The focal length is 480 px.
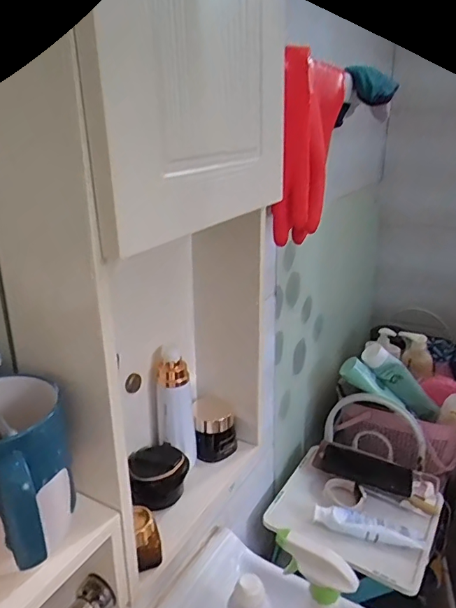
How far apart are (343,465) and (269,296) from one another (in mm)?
383

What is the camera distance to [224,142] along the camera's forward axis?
43.0 centimetres

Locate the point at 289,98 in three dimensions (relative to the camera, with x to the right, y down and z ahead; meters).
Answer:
(0.070, -0.232, 0.535)

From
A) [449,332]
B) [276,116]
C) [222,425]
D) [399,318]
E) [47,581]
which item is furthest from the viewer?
[399,318]

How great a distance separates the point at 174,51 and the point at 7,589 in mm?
423

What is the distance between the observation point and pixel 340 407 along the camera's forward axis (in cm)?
101.2

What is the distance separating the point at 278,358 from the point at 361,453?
0.280m

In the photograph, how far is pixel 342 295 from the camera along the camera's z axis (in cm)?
151.3

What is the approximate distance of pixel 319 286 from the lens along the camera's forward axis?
5.001ft

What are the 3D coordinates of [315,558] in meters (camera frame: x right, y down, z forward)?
(0.088, 0.258, 0.481)

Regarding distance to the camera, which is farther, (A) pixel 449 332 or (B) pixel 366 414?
(A) pixel 449 332

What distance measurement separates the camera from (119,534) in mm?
357

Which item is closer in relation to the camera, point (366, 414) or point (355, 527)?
point (355, 527)

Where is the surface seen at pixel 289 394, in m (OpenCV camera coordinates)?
(0.116, 0.172, 0.904)

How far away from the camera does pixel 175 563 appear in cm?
64.0

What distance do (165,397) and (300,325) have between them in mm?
447

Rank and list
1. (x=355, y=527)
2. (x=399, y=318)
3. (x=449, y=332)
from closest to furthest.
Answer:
(x=355, y=527)
(x=449, y=332)
(x=399, y=318)

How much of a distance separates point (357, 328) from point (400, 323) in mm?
136

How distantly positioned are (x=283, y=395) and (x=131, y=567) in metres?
0.545

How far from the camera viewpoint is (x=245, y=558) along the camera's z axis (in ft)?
2.300

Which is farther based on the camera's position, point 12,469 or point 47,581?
point 47,581

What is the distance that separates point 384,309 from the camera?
4.667ft

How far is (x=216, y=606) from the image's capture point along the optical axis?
0.652m
